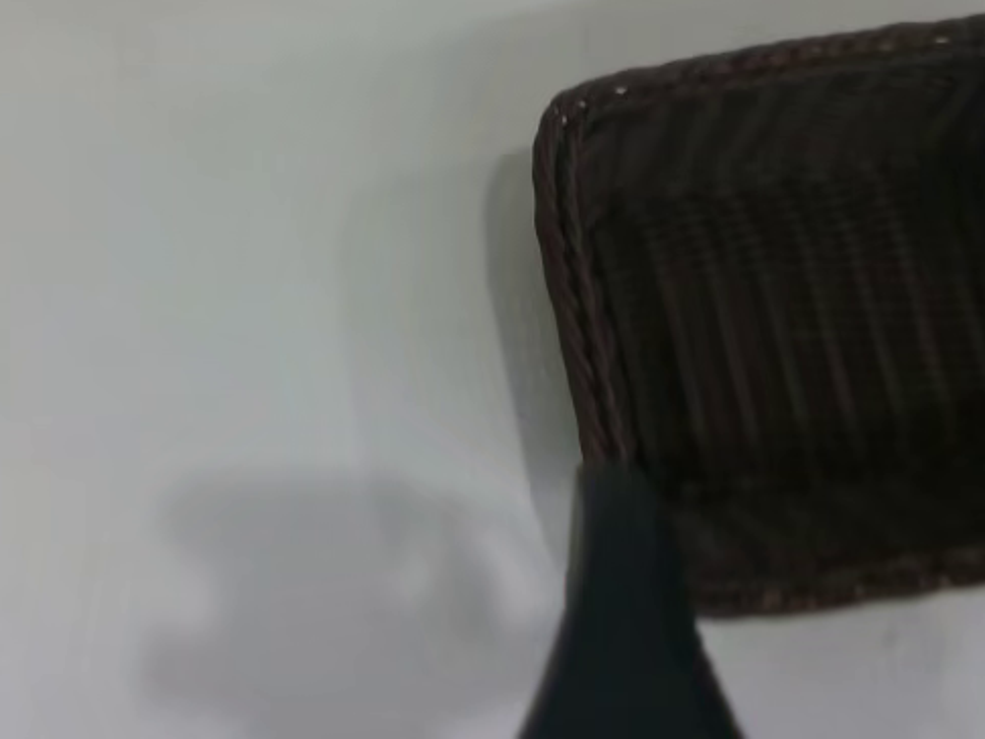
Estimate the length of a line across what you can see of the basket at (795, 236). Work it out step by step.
Physical span ≈ 19.7 cm
Edge pixels: (781, 43), (865, 597)
Span in pixels = √((865 − 781)² + (597 − 43)²) = 560 px
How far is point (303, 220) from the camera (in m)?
0.550
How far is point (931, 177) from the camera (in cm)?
54.5
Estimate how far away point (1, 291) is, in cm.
53.8
